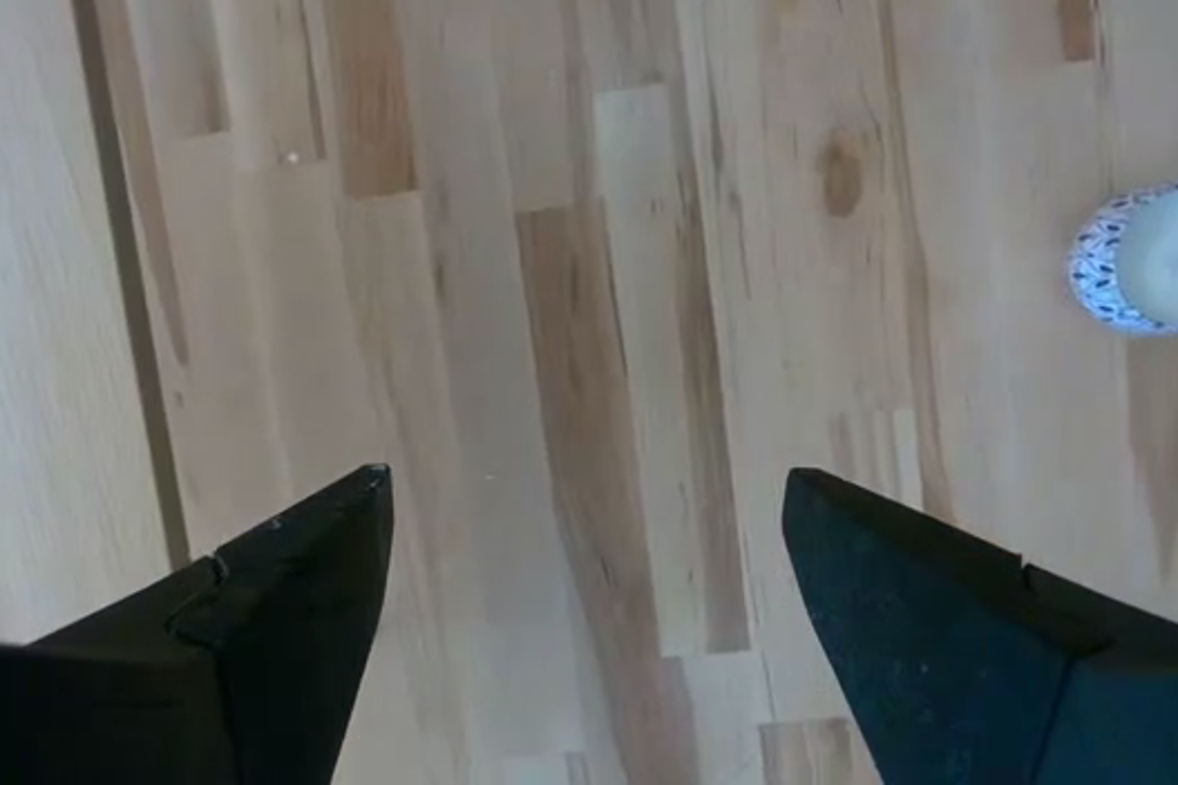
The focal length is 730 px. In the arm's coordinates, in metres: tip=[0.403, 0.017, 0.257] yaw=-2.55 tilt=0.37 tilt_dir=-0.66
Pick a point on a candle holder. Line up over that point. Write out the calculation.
Candle holder: at (1094, 280)
Going straight down, the gripper lands at: (611, 430)
Offset right in the image ≈ 0.204 m
Offset up in the image ≈ 0.064 m
Image right, in the arm's axes = (cos(yaw), sin(yaw)) = (cos(-2.55), sin(-2.55)) = (-0.830, -0.558)
Image up, in the arm's axes = (-sin(yaw), cos(yaw)) = (0.558, -0.830)
Move = offset right × image right + offset up × image up = 0.204 × (-0.830, -0.558) + 0.064 × (0.558, -0.830) = (-0.134, -0.167) m
Target = tip + move = (0.403, 0.017) + (-0.134, -0.167) = (0.269, -0.150) m
Length of the move = √((-0.134)² + (-0.167)²) = 0.214 m
Already lined up (within 0.02 m)? 0.214 ≥ 0.02, so no
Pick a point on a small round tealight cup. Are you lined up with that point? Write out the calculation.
Small round tealight cup: at (1154, 249)
Going straight down, the gripper lands at: (611, 430)
Offset right in the image ≈ 0.225 m
Offset up in the image ≈ 0.077 m
Image right, in the arm's axes = (cos(yaw), sin(yaw)) = (cos(-2.55), sin(-2.55)) = (-0.830, -0.558)
Image up, in the arm's axes = (-sin(yaw), cos(yaw)) = (0.558, -0.830)
Move = offset right × image right + offset up × image up = 0.225 × (-0.830, -0.558) + 0.077 × (0.558, -0.830) = (-0.144, -0.189) m
Target = tip + move = (0.403, 0.017) + (-0.144, -0.189) = (0.259, -0.172) m
Length of the move = √((-0.144)² + (-0.189)²) = 0.238 m
Lined up (within 0.02 m)? 0.238 ≥ 0.02, so no
